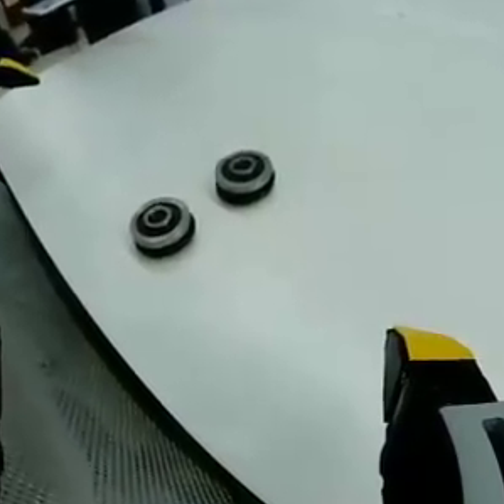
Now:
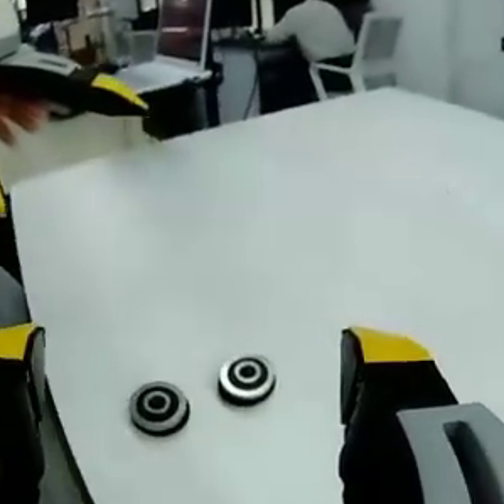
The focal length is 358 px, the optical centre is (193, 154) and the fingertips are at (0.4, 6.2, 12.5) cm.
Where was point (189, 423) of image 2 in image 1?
[194, 233]
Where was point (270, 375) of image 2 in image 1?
[267, 166]
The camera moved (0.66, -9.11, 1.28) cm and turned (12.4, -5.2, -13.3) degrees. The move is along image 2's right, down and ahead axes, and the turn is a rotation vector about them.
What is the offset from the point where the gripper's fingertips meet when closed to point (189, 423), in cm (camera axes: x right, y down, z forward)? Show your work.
Match in image 1: (194, 233)
Lens distortion: too large to triangulate
Depth by eye: about 20.9 cm
Right of the camera: about -0.3 cm
Down from the camera: about 19.8 cm
From the fingertips = (right, down, depth) - fingertips = (-0.3, 19.8, 20.9) - (0.4, 6.2, 12.5) = (-0.7, 13.6, 8.4) cm
Between the fingers? no
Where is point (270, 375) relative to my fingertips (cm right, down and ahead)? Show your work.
Match in image 1: (267, 166)
Lens distortion: too large to triangulate
Depth by eye: about 22.6 cm
Right of the camera: about 5.7 cm
Down from the camera: about 16.5 cm
From the fingertips = (right, down, depth) - fingertips = (5.7, 16.5, 22.6) - (0.4, 6.2, 12.5) = (5.3, 10.3, 10.1) cm
Between the fingers? no
